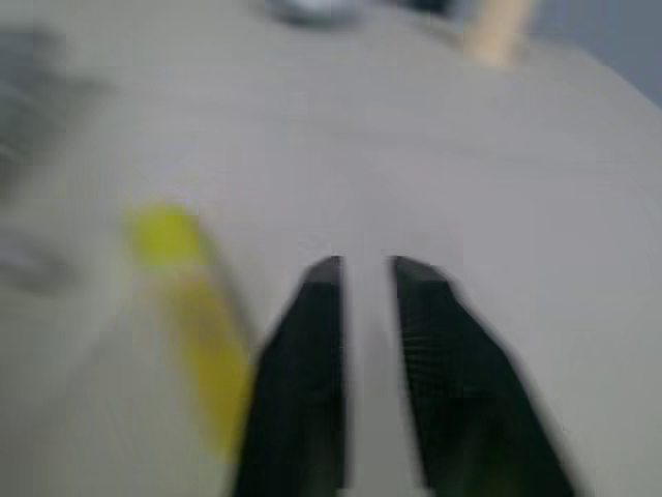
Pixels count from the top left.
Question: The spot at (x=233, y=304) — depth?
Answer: Roughly 16.1 cm.

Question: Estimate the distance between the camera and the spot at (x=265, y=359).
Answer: Its depth is about 6.7 cm.

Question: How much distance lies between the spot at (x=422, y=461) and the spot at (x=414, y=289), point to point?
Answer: I get 3.1 cm.

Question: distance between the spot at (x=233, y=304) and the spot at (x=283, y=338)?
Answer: About 9.7 cm, straight-line.

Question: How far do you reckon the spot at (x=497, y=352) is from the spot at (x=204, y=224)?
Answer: The distance is about 14.8 cm.

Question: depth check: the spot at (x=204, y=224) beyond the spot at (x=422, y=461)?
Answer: Yes.

